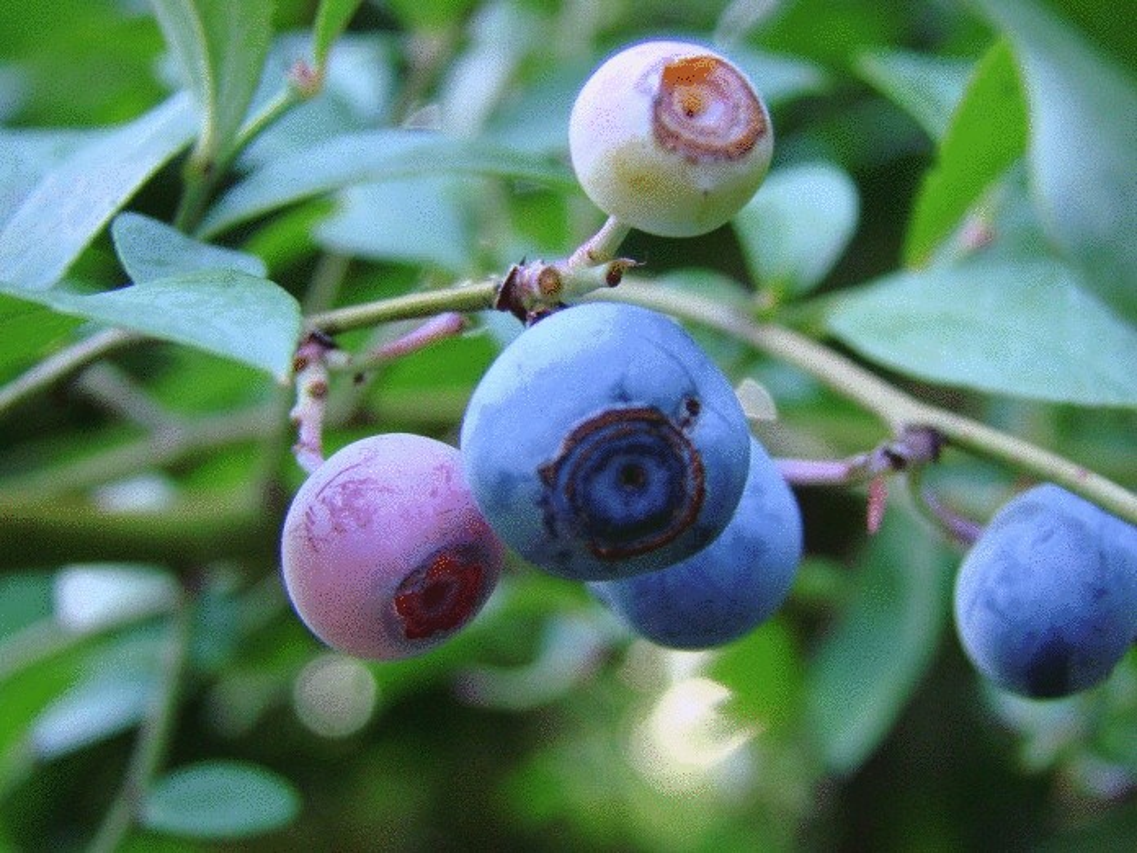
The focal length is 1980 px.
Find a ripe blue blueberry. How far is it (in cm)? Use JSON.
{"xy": [605, 443], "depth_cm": 8.2}
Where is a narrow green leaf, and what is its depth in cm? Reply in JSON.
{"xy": [371, 170], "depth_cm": 11.3}
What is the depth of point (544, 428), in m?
0.082
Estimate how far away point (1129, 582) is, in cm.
10.5
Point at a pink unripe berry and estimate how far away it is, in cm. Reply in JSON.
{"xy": [387, 548], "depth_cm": 9.1}
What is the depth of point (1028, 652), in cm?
10.6
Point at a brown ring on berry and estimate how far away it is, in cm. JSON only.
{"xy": [629, 471], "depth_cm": 8.3}
